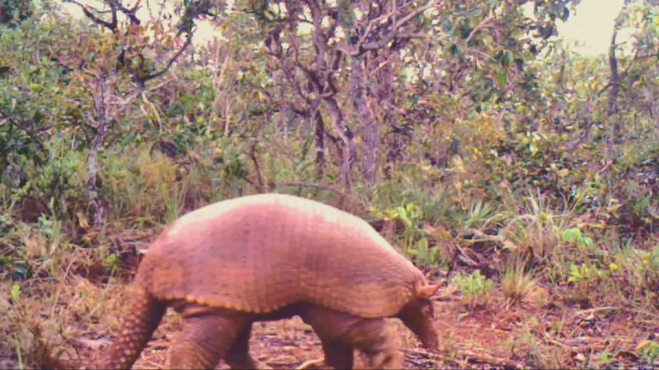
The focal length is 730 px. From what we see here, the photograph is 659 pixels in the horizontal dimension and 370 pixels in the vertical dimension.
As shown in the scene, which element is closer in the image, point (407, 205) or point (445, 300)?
point (445, 300)

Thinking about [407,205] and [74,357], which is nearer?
[74,357]

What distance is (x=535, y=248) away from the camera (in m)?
5.12

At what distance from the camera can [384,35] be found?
6.02m

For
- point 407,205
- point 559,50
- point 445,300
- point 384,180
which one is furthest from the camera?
point 559,50

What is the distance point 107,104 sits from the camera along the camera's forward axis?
15.5 feet

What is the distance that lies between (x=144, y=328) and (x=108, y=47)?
8.20ft

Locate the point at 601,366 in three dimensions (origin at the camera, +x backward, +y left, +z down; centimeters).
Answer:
(-339, -126, 84)

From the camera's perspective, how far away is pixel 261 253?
2416 mm

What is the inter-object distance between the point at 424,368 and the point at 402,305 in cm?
74

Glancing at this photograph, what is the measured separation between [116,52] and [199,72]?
60.2 inches

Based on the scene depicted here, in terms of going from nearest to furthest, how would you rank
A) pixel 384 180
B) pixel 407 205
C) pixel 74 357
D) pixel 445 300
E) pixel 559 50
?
pixel 74 357 < pixel 445 300 < pixel 407 205 < pixel 384 180 < pixel 559 50

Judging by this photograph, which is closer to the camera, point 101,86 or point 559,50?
point 101,86

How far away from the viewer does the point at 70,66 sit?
204 inches

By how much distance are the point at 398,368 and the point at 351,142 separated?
381cm

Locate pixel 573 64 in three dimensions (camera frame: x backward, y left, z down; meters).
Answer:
(-8.61, -2.87, -1.42)

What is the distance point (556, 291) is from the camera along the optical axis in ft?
15.3

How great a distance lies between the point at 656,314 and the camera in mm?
4324

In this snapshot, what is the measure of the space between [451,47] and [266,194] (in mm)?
2673

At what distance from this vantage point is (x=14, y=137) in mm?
4906

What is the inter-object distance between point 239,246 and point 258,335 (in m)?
1.39

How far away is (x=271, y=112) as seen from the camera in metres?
6.87

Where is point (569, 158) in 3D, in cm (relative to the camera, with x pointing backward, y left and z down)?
(-598, -196, -22)
